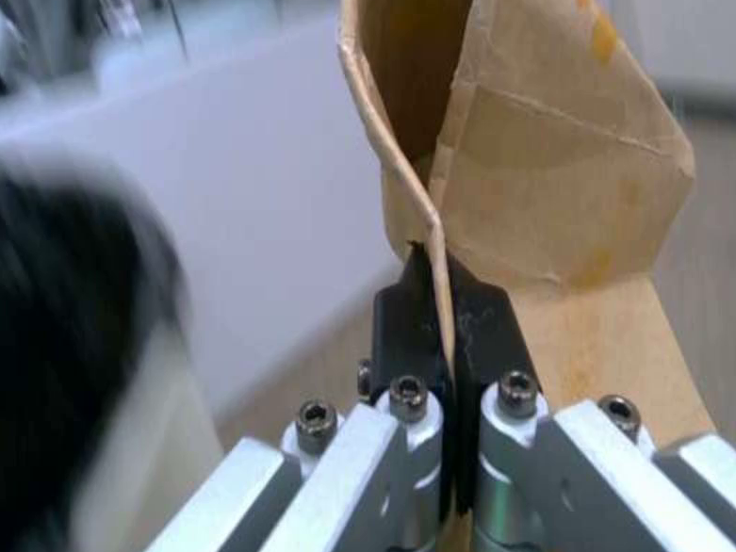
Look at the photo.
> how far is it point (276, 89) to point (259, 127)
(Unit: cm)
about 5 cm
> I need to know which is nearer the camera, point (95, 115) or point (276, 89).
point (95, 115)
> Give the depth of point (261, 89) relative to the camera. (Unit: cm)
about 67 cm
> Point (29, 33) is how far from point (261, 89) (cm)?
about 140 cm
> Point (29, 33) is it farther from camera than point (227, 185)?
yes
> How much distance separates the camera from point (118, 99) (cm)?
about 56 cm
